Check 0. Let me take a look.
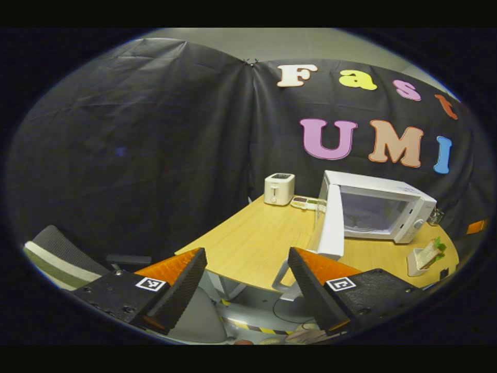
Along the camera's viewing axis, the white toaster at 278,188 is 31 inches out.
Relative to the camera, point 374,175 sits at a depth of 29 inches.
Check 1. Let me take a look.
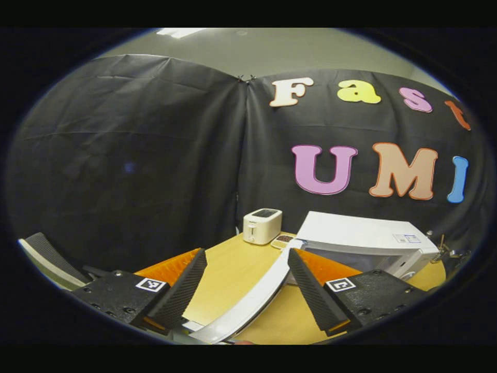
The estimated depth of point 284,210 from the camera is 33 inches.
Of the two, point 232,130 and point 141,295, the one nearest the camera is point 141,295.
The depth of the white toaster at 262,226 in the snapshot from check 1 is 27 inches.
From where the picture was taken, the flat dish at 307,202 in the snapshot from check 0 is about 33 inches away.
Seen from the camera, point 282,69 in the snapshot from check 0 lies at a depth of 32 inches.
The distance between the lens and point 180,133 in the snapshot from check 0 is 27 inches.
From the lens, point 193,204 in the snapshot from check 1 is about 33 inches away.
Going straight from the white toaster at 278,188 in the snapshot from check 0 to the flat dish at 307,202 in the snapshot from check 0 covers 8 inches.
